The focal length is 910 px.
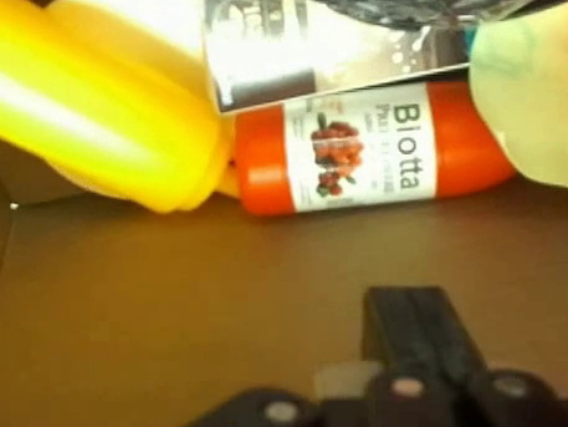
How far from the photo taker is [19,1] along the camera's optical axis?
22.9cm

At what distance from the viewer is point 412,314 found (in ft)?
0.505

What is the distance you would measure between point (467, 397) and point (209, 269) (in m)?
0.131

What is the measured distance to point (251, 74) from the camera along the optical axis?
0.240 m

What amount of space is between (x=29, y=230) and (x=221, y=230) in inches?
2.57

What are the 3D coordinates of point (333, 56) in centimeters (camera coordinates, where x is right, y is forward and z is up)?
(1.3, 24.0, 4.1)

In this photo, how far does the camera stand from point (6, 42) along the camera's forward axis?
0.735ft

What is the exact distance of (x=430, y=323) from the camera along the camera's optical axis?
151 millimetres

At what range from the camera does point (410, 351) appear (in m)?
0.141

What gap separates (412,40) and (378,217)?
0.164 feet

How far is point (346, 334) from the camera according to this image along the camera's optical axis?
0.217 m

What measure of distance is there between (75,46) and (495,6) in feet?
0.342

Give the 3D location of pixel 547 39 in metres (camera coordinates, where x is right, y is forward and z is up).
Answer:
(0.069, 0.245, 0.046)

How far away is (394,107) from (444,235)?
3.7 centimetres

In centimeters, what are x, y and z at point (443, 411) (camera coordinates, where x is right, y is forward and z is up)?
(2.1, 12.2, -2.6)

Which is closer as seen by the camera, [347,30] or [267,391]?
[267,391]

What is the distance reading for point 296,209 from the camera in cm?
25.7

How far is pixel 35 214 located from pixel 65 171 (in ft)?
0.168

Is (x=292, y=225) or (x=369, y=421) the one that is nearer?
(x=369, y=421)

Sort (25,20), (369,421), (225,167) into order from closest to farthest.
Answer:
(369,421)
(25,20)
(225,167)

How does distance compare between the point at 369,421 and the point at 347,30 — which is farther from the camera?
the point at 347,30

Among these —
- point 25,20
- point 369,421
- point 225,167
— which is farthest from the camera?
point 225,167

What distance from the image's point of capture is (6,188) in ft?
0.956
